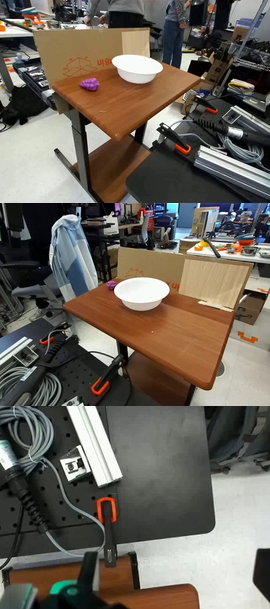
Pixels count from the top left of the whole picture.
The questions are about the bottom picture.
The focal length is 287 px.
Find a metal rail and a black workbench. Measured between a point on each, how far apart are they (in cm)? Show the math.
Metal rail: at (93, 437), depth ≈ 43.0 cm
Black workbench: at (159, 457), depth ≈ 46.8 cm
Offset across the image ≈ 10.6 cm
Depth offset = 46.8 − 43.0 = 3.8 cm
Straight-line distance = √(offset across the image² + depth offset²) = √(10.6² + 3.8²) = 11.3 cm
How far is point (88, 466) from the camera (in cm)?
43.4
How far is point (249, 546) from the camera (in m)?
1.24
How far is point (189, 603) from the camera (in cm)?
43.7
